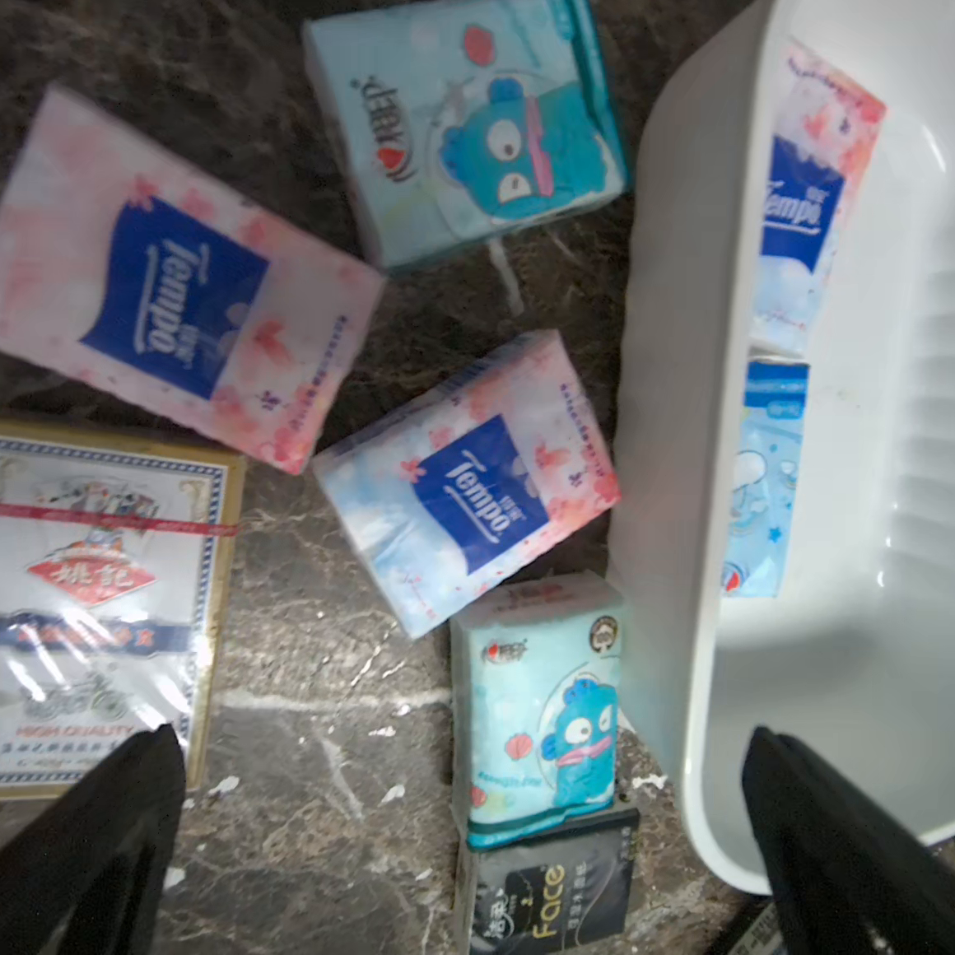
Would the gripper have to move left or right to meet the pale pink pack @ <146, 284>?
Left
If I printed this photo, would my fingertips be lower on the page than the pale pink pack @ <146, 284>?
Yes
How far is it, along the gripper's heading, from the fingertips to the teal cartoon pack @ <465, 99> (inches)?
~3.5 in
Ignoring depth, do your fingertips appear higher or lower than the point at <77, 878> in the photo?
Higher
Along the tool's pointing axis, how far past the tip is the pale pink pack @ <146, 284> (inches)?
~2.2 in
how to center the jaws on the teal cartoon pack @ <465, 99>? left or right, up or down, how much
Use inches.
Left by 0.1 in, up by 3.8 in
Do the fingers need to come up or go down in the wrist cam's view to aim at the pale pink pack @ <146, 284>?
Up
